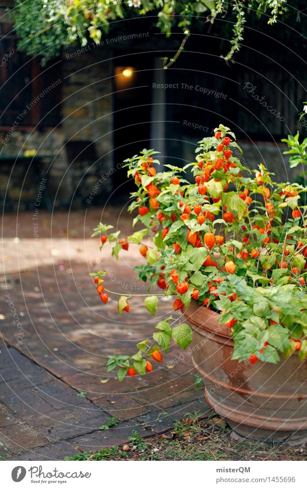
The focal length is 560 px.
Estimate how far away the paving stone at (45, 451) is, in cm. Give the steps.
Edge pixels: (7, 454), (79, 450)
Physical span ≈ 31.5 cm
Apparent span = √((79 − 7)² + (454 − 450)²) = 72 px
Depth = focal length × physical span ÷ apparent span = 560 × 31.5 ÷ 72 = 245.0 cm
